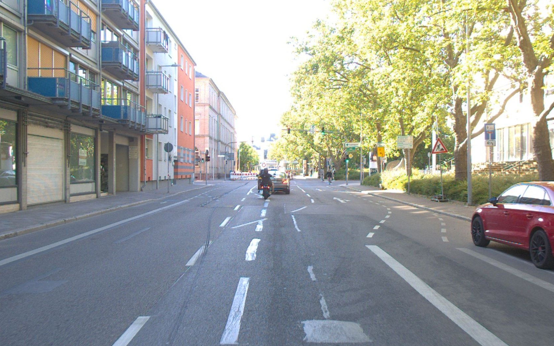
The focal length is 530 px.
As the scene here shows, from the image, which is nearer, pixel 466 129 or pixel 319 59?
pixel 466 129

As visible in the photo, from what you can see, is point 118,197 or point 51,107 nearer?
point 51,107

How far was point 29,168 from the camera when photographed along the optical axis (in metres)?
19.3

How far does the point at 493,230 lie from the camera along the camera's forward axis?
10.8m

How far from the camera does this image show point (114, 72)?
28.3m

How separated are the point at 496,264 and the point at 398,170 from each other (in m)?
31.7

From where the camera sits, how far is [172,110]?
44.8 m

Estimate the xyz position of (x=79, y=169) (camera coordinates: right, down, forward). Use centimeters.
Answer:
(-984, -19, 2665)

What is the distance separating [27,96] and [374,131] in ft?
106

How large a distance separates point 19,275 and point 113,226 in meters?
7.13

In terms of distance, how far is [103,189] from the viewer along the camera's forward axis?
29273 mm

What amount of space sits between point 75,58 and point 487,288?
21.0m

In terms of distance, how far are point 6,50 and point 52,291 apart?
991cm

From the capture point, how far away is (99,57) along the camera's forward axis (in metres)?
26.8

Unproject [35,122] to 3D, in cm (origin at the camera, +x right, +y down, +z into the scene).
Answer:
(-887, -176, 1963)

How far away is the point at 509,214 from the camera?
10.1 meters

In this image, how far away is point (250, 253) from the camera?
9.91 meters

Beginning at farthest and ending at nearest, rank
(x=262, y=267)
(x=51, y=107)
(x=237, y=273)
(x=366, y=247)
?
(x=51, y=107) > (x=366, y=247) > (x=262, y=267) > (x=237, y=273)

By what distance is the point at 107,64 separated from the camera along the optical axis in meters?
27.0

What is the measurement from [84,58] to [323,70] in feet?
68.4

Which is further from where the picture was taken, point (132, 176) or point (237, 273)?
point (132, 176)

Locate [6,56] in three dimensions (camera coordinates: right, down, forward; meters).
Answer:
(-7.38, -3.02, 14.58)

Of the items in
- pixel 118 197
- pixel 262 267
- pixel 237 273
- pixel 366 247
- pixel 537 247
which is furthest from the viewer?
pixel 118 197
